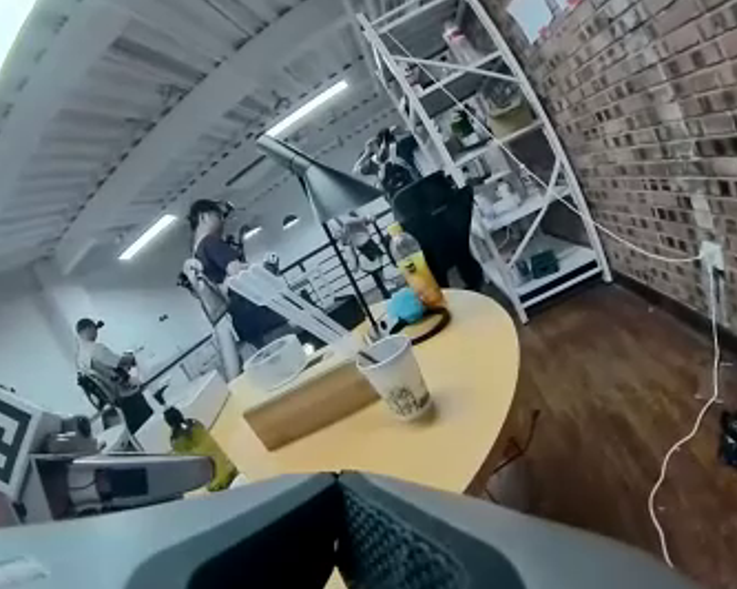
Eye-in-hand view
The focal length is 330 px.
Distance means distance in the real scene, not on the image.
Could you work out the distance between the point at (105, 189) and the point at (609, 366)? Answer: Approximately 16.1 ft
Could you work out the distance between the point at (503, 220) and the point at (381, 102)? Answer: Approximately 10.1 ft
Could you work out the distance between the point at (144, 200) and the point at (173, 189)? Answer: Approximately 1.5 ft
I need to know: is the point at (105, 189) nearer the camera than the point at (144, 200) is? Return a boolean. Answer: True
